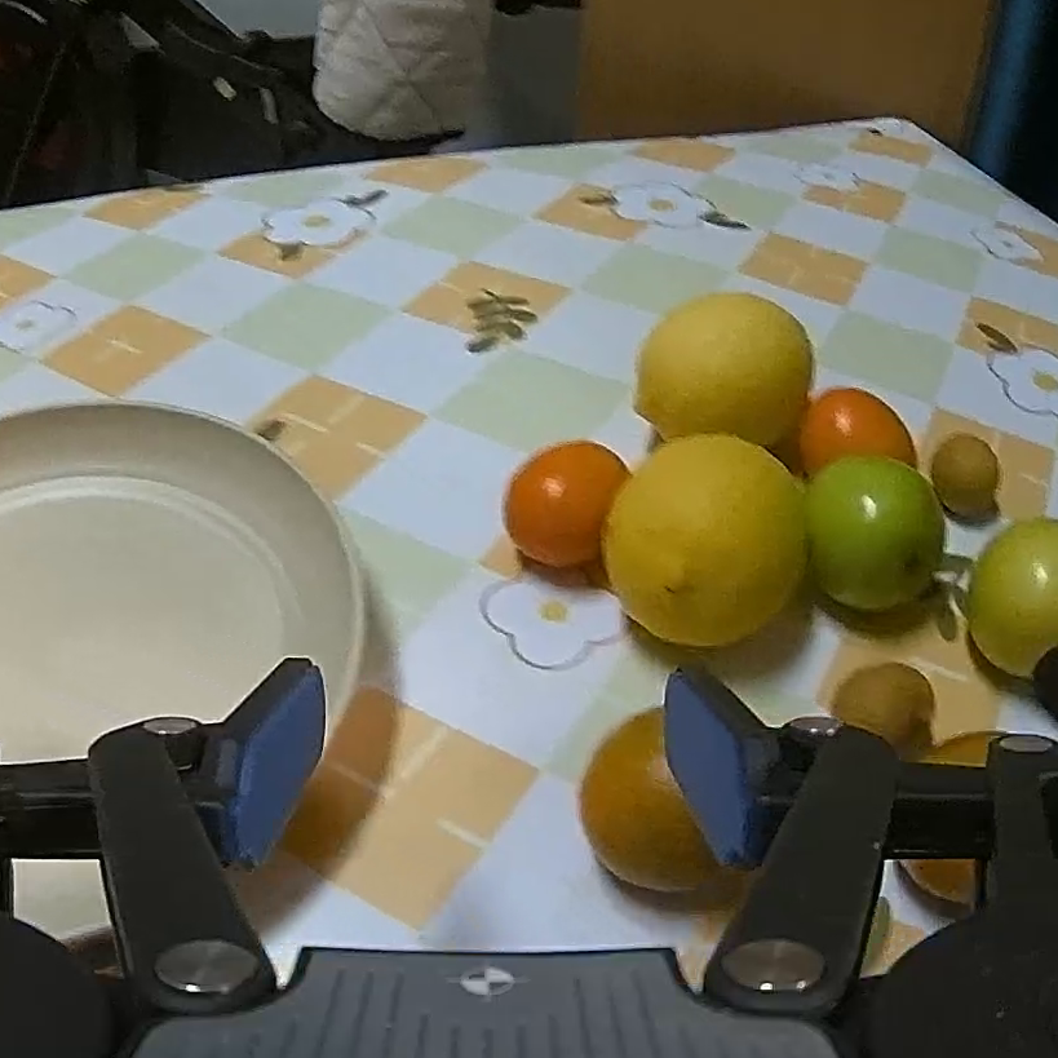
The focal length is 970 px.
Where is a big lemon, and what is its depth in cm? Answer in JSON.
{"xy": [707, 526], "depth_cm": 24.6}
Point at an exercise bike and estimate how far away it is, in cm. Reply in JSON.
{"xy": [54, 65], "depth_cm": 110.1}
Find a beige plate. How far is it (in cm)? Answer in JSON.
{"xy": [47, 579], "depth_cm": 28.2}
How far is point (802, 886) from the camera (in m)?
0.071
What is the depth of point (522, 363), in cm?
38.5
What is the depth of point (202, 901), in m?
0.069
